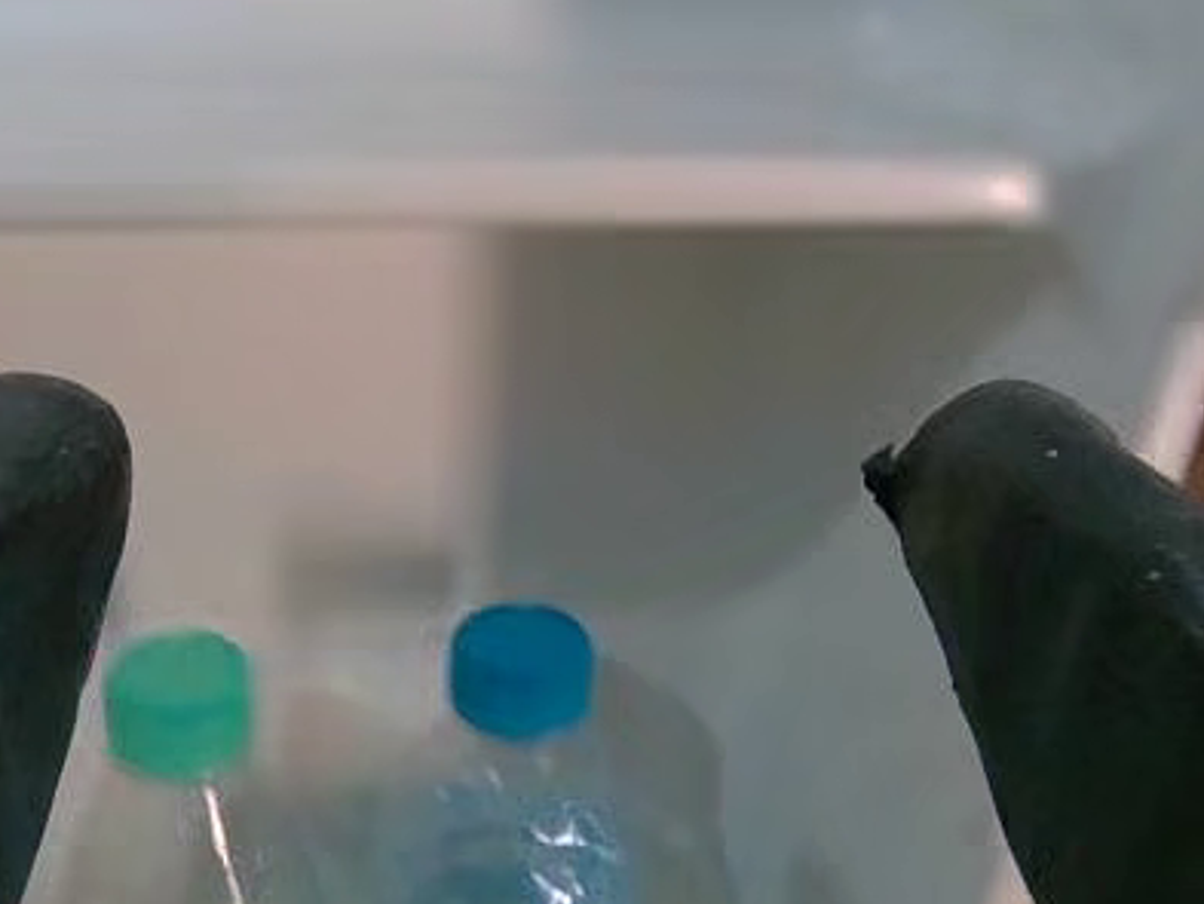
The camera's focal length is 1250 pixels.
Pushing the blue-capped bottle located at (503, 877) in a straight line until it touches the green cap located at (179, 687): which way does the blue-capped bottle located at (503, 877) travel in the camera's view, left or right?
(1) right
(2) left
2
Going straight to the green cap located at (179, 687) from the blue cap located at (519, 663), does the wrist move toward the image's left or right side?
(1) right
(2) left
2
